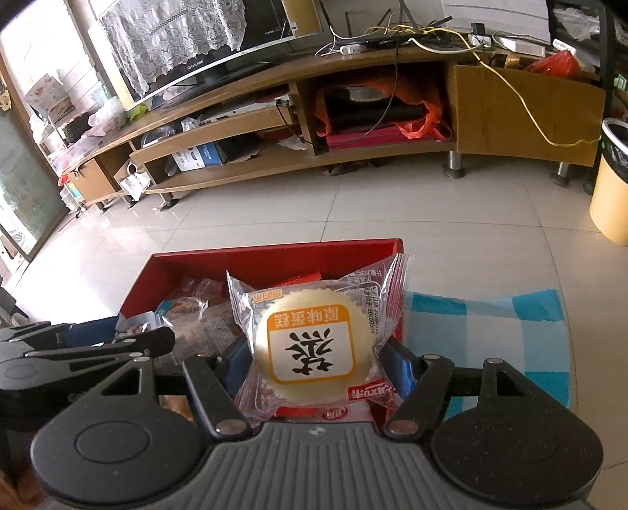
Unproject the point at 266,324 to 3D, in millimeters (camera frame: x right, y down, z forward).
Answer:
(-20, 21, 115)

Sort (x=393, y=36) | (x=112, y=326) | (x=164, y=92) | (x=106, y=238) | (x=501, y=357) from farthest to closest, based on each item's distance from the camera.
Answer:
(x=106, y=238) → (x=164, y=92) → (x=393, y=36) → (x=501, y=357) → (x=112, y=326)

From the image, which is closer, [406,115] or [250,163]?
[406,115]

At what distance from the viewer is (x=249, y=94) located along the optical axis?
0.733 meters

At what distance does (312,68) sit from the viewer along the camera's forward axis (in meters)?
0.599

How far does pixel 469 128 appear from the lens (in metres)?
0.579

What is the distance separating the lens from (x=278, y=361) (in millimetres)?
109

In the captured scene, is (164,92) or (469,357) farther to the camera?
(164,92)

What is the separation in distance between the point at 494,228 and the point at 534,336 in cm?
51.2

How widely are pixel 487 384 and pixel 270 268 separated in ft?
0.792

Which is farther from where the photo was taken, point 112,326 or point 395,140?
point 395,140

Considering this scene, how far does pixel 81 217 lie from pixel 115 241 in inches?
37.62

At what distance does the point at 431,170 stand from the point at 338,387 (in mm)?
878

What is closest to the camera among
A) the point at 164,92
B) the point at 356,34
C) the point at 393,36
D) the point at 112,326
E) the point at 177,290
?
the point at 112,326

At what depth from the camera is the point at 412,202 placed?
754 mm

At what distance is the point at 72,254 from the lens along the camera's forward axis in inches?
50.58

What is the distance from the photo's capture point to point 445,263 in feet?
1.988

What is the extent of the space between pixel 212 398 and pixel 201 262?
25.9cm

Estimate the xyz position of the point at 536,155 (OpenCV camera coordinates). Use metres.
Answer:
(0.567, -0.303, 0.550)

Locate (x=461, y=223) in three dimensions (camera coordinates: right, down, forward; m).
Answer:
(0.366, -0.125, 0.666)

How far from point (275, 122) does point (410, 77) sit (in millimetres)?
395

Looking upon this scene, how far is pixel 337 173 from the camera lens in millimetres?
916

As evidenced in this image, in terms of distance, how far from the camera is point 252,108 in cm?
69.0
